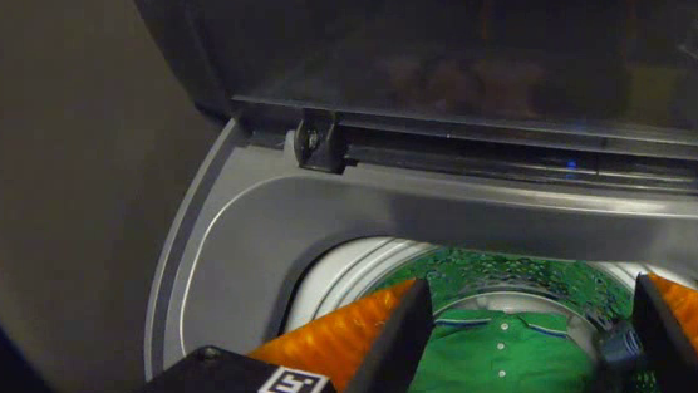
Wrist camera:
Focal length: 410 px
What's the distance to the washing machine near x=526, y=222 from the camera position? 0.218 m
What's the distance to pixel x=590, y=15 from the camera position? 0.131 m
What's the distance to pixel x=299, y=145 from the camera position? 0.269 m
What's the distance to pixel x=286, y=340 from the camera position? 0.119 m
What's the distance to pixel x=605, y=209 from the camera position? 0.187 m
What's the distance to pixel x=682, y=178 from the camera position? 0.174 m
